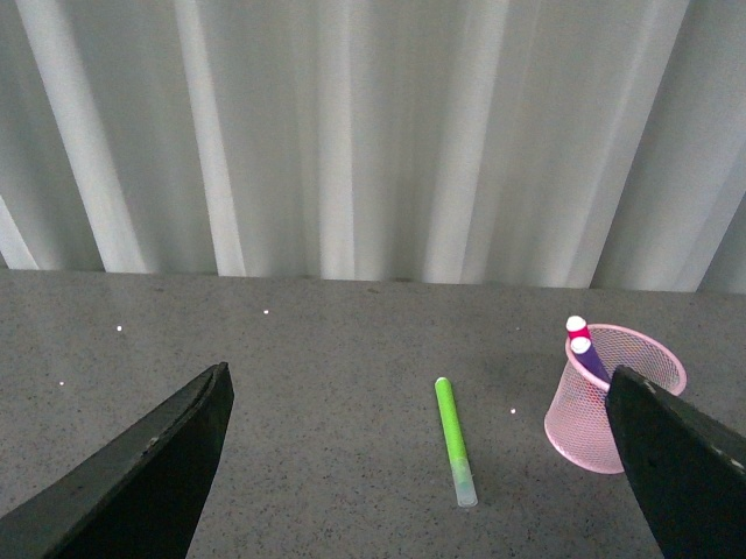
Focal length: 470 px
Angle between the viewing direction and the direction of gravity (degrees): 59°
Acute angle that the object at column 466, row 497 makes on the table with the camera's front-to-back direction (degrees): 4°
